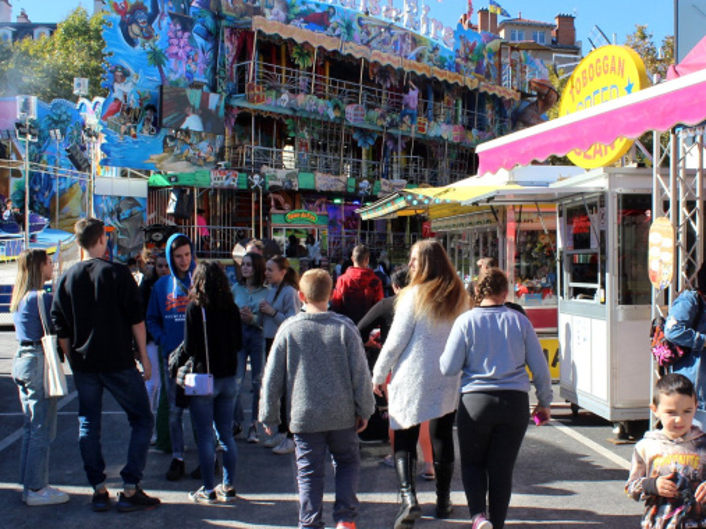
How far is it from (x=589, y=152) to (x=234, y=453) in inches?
174

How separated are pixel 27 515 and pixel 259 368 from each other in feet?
8.42

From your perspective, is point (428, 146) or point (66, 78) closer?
point (428, 146)

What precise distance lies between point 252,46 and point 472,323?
30.5 m

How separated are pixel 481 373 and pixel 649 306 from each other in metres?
3.69

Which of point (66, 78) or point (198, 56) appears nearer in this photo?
point (198, 56)

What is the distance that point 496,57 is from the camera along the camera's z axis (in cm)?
4311

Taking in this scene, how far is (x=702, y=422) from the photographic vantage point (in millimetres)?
4932

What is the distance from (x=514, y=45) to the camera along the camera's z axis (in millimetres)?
46327

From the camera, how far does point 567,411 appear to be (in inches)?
342

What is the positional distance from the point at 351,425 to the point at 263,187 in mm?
26826

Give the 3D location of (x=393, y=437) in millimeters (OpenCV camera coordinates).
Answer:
(283, 1206, 5301)

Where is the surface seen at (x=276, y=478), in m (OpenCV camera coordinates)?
(-0.62, 1.75, 6.30)

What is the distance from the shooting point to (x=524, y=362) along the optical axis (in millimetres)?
4501

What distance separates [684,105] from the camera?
4.74 m

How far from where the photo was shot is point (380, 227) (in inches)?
1404

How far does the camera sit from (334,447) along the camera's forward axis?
15.5 feet

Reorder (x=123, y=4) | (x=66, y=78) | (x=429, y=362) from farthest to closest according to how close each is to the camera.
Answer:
(x=66, y=78), (x=123, y=4), (x=429, y=362)

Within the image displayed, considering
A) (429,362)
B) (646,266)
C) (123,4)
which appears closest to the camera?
(429,362)

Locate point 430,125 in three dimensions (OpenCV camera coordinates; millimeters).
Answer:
(3922, -6893, 38411)

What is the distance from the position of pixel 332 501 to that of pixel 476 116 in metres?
38.4

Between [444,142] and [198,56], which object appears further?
[444,142]

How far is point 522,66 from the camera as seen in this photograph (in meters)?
44.5
